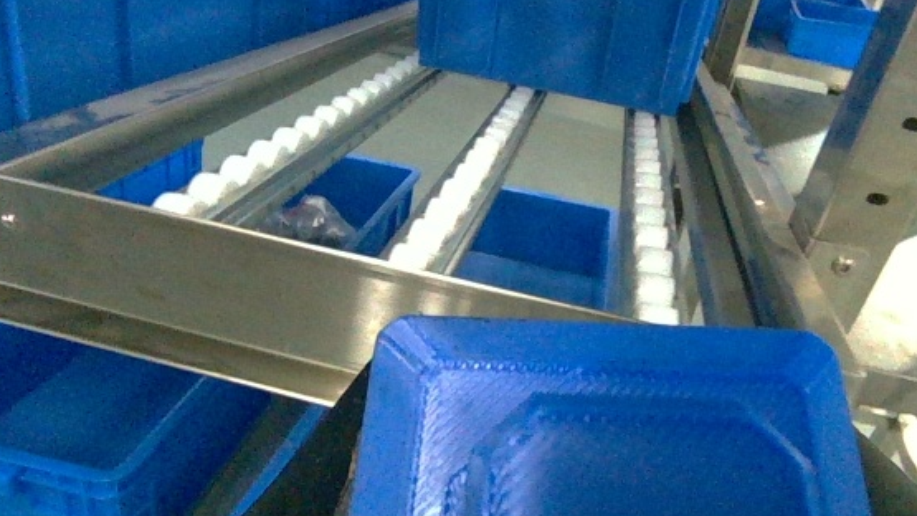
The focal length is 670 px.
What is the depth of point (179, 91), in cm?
51.1
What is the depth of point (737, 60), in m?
1.021
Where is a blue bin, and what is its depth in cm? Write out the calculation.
Location: (557, 455)
Edges: (361, 453), (856, 453)
Span in pixels = 856 - 361 = 495 px
Real span ≈ 4.8 cm
Distance from the camera = focal length · real span / span in pixels = 670 · 4.8 / 495 = 6.5 cm
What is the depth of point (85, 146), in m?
0.417
